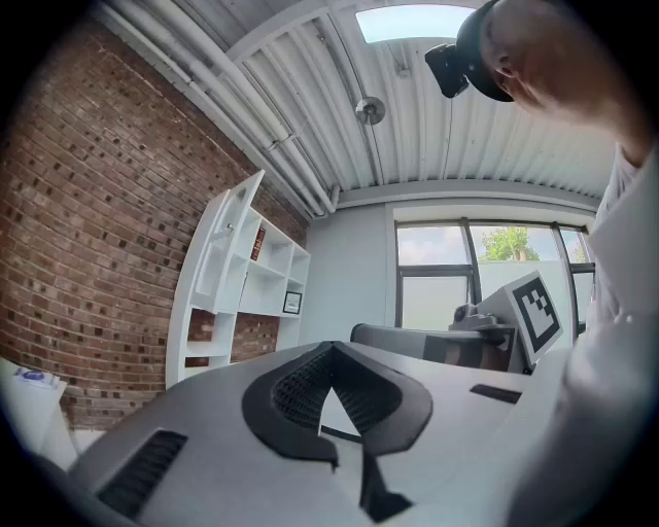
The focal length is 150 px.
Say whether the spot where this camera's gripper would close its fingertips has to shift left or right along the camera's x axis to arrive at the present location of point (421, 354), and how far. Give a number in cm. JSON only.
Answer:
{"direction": "right", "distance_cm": 6.1}

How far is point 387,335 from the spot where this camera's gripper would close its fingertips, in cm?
3.7

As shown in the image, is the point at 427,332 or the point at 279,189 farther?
the point at 279,189

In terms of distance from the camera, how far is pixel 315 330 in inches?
64.17

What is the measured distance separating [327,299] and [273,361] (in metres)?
1.664

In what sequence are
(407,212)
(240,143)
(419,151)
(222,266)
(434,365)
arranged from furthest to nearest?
(407,212) → (419,151) → (240,143) → (222,266) → (434,365)

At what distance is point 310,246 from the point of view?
2044 millimetres

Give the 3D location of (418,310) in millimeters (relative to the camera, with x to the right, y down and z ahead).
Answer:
(1004, 528, 1585)

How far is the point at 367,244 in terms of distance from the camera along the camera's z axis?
1.767 metres

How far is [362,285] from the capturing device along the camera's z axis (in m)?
1.625

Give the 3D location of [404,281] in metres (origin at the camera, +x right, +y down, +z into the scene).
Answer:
(0.887, 0.212, 1.748)

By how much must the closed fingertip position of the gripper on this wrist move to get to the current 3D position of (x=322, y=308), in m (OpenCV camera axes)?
(-0.086, 0.443, 1.580)

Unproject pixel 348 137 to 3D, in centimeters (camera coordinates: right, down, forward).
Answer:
(18.7, -127.1, 130.2)

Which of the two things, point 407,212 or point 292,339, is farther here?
point 407,212

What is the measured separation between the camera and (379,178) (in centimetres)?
174.6

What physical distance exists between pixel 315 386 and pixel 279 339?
5.279 feet

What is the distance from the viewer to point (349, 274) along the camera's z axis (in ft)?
5.635

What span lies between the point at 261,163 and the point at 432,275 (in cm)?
221.7

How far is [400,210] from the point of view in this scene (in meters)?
1.812

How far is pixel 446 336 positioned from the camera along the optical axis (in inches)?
3.68

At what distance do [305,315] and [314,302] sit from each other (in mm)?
191

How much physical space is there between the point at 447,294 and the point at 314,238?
1793 mm

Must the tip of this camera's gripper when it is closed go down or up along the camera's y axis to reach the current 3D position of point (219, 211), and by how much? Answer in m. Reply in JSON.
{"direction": "up", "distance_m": 0.340}

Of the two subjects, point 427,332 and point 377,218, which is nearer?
point 427,332

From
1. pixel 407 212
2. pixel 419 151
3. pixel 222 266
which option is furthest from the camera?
pixel 407 212

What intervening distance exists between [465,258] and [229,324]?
2.451 meters

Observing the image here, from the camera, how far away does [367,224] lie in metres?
1.853
